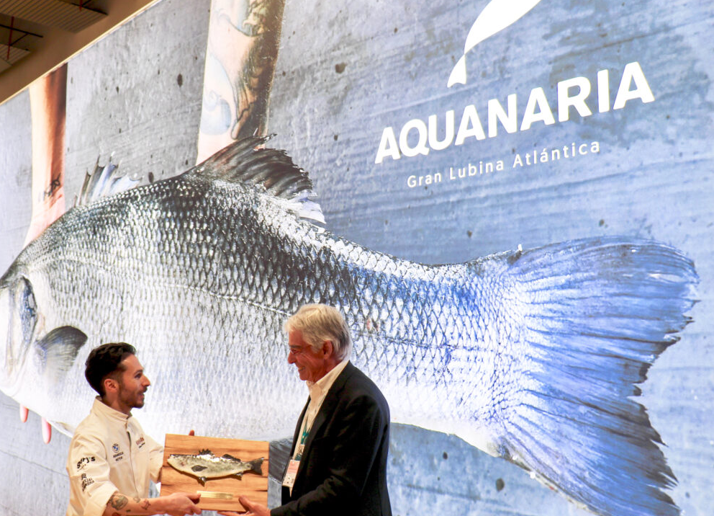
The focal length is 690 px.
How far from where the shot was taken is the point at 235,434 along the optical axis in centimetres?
271

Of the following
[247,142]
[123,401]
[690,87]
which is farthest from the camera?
[247,142]

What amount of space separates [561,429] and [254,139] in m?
1.72

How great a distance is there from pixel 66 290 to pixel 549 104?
290 centimetres

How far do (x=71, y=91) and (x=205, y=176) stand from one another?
5.46ft

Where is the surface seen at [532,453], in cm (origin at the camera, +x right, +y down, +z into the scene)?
(47, 53, 184)

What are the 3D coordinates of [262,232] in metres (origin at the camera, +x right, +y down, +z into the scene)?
(-0.37, -0.10, 2.74)

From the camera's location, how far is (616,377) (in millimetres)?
1720

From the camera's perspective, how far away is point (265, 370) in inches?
103

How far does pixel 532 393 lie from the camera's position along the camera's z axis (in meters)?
1.86

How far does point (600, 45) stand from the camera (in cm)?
182

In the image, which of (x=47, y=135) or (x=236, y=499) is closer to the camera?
(x=236, y=499)

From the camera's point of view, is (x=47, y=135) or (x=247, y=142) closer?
(x=247, y=142)

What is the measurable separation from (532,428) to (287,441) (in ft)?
3.35

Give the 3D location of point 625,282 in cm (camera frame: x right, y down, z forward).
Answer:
(67, 6, 172)

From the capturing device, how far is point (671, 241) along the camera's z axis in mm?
1653

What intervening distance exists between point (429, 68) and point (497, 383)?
1028mm

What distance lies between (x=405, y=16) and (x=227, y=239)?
45.2 inches

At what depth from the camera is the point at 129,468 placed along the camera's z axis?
196cm

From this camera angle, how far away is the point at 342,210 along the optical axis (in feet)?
8.14

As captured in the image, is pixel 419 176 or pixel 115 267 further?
pixel 115 267

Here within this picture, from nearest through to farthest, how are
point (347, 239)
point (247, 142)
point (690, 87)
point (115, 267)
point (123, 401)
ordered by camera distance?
1. point (690, 87)
2. point (123, 401)
3. point (347, 239)
4. point (247, 142)
5. point (115, 267)

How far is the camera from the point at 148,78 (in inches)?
138
